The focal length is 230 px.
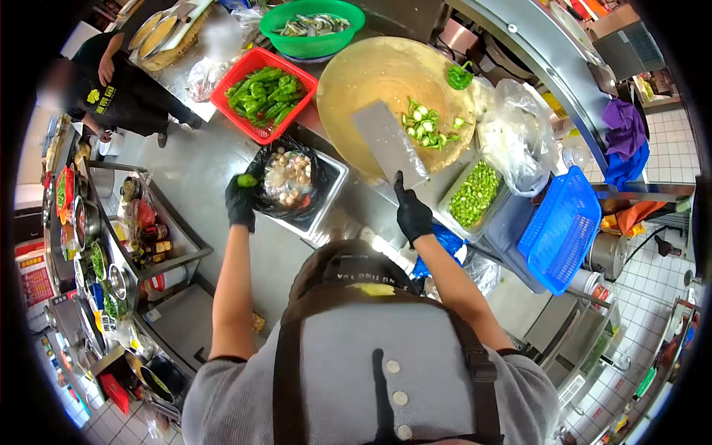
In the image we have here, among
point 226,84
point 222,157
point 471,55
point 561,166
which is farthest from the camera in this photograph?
point 222,157

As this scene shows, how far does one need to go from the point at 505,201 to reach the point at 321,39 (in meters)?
0.776

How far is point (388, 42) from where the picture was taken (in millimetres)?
512

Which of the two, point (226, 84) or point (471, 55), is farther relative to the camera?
point (471, 55)

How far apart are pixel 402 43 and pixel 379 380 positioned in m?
0.772

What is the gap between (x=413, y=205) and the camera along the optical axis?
0.492 m

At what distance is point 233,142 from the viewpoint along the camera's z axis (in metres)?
1.357

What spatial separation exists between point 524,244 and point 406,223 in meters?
0.470

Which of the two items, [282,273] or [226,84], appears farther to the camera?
[282,273]

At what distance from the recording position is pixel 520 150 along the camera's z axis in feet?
1.776

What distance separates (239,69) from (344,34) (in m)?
0.348

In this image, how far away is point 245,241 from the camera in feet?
1.357

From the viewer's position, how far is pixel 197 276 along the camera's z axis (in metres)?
1.303

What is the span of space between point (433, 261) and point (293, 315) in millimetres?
318

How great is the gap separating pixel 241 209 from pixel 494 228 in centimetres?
72.4

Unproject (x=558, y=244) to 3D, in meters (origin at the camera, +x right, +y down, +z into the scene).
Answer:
(0.803, 0.069, 0.680)

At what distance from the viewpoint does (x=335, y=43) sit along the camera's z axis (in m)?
0.534

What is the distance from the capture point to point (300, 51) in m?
0.534

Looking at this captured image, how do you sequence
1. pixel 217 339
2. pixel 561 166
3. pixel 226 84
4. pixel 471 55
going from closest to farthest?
pixel 217 339 → pixel 226 84 → pixel 471 55 → pixel 561 166

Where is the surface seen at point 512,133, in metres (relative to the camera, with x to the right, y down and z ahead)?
(0.452, -0.285, 0.538)

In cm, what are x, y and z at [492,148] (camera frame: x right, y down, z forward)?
(40.1, -24.5, 59.3)

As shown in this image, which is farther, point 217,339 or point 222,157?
point 222,157

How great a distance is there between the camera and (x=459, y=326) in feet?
0.738
